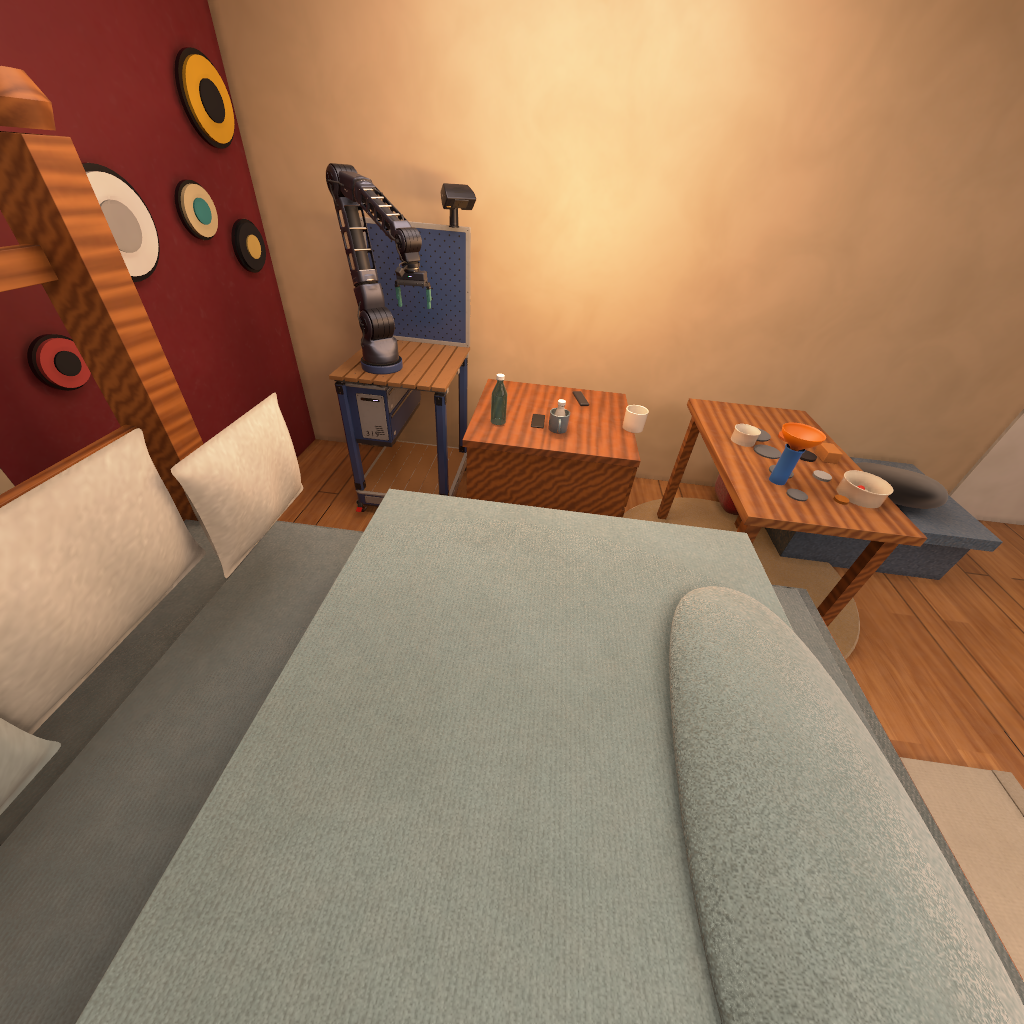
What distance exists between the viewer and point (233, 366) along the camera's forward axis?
7.429 ft

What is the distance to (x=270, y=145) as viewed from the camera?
83.90 inches

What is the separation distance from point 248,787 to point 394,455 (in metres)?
2.227

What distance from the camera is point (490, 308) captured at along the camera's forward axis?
2.482 metres

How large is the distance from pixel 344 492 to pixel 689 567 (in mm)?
2163

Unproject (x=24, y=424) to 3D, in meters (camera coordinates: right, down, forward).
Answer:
(-1.570, -0.282, 1.384)

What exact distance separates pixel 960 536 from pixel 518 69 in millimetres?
3073

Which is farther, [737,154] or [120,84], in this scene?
[737,154]

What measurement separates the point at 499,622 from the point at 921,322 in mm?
2828

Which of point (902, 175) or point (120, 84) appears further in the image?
point (902, 175)

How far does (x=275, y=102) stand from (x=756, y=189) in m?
2.305

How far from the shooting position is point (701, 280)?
2277 mm

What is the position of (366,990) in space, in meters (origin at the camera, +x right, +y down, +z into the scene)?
(-0.194, 0.637, 0.573)

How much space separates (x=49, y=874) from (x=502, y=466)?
1628 millimetres

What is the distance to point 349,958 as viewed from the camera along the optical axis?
23.39 inches

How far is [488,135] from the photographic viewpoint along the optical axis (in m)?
2.014

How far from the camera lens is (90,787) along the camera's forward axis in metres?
0.930

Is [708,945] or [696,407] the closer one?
[708,945]

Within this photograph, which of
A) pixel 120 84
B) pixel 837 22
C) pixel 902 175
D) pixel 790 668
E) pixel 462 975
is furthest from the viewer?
pixel 902 175

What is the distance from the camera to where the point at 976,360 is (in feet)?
7.748

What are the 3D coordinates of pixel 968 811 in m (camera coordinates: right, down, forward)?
(1.589, 1.043, 1.496)

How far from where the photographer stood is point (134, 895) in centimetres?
80.3

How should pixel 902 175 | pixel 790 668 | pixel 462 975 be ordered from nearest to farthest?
pixel 462 975
pixel 790 668
pixel 902 175
